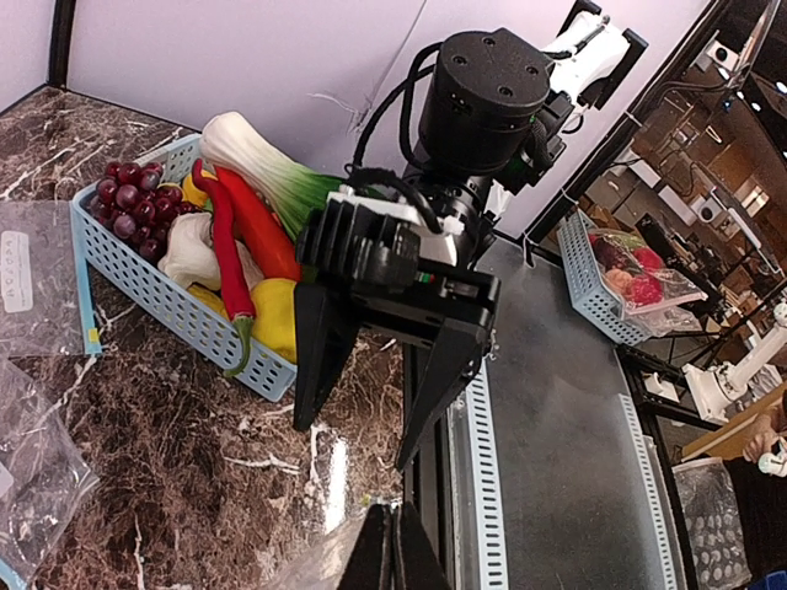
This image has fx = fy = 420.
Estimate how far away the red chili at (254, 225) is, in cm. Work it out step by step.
Real size ≈ 3.6 cm
Endpoints: (241, 234), (271, 215)
Size in pixels = √((271 - 241)² + (234 - 215)²) = 36 px
Depth = focal length · real size / size in pixels = 420 · 3.6 / 36 = 42.0 cm
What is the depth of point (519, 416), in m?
0.54
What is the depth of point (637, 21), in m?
0.50
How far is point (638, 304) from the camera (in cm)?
69.1
